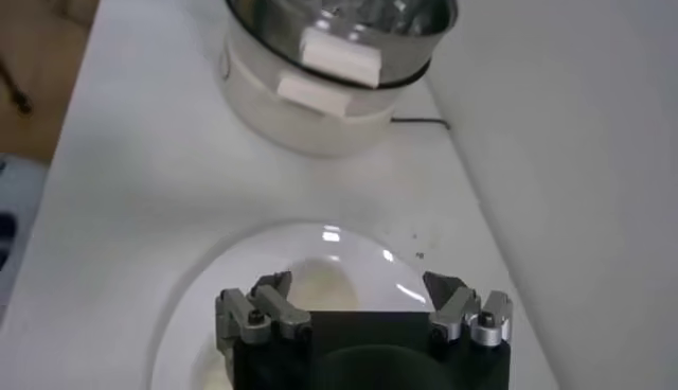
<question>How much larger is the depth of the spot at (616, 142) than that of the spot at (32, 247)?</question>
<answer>Approximately 3.2 inches</answer>
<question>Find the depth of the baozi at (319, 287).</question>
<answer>Approximately 15.7 inches</answer>
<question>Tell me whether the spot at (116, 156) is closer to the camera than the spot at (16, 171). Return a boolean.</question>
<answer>True</answer>
